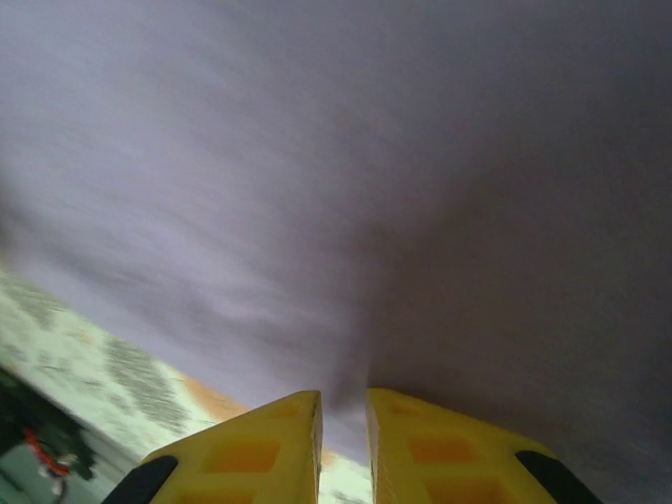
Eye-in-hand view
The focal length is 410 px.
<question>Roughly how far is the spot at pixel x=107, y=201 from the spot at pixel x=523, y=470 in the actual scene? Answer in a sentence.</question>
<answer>A straight line from the spot at pixel x=107, y=201 to the spot at pixel x=523, y=470 would be 14.5cm long.</answer>
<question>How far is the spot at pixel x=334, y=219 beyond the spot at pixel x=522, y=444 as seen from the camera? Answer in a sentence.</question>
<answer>Seen from the camera, the spot at pixel x=334, y=219 lies further off than the spot at pixel x=522, y=444 by about 3.3cm.</answer>
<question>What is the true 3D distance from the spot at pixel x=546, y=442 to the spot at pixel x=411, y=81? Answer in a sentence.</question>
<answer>The Euclidean distance from the spot at pixel x=546, y=442 to the spot at pixel x=411, y=81 measures 8.7cm.</answer>
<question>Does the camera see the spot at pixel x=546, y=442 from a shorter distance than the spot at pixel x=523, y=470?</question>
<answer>No.</answer>
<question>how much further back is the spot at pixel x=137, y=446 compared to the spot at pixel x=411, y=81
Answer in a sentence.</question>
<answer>The spot at pixel x=137, y=446 is more remote from the camera than the spot at pixel x=411, y=81 by 18.1cm.</answer>
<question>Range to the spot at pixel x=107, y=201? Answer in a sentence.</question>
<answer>In this image, the depth of the spot at pixel x=107, y=201 is roughly 14.2cm.</answer>
